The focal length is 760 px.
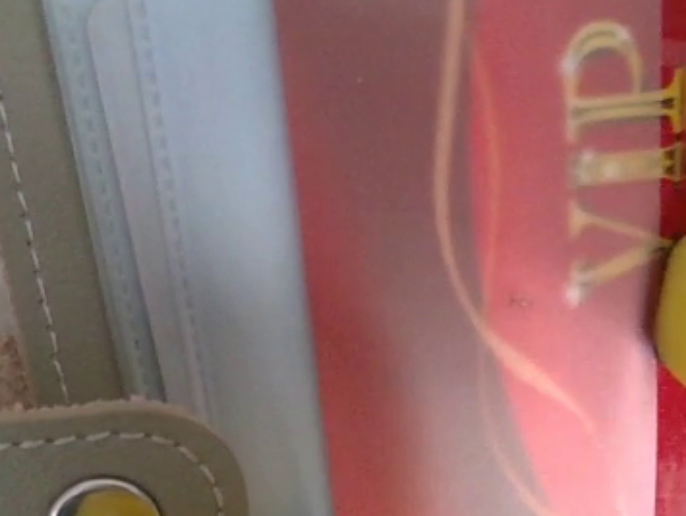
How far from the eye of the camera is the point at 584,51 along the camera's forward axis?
0.266 feet

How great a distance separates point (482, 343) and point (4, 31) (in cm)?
6.0

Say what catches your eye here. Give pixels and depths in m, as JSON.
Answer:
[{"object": "red credit card", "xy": [474, 232], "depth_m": 0.085}, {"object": "snap strap", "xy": [51, 513], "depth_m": 0.061}]

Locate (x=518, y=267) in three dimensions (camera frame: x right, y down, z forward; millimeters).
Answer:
(20, 1, 86)

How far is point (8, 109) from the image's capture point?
76 millimetres

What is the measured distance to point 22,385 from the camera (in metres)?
0.079

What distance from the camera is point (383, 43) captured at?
0.079 metres

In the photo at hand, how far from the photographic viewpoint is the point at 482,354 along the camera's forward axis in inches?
3.46

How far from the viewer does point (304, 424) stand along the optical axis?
0.087 meters

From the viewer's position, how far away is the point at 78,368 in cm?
7.9

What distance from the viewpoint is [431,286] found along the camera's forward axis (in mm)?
85

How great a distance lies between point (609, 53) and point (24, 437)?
0.068m

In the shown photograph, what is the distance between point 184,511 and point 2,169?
4.0 centimetres

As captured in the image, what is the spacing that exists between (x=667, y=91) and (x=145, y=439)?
6.3cm

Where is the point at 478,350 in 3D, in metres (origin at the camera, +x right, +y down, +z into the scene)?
(0.015, 0.011, 0.088)
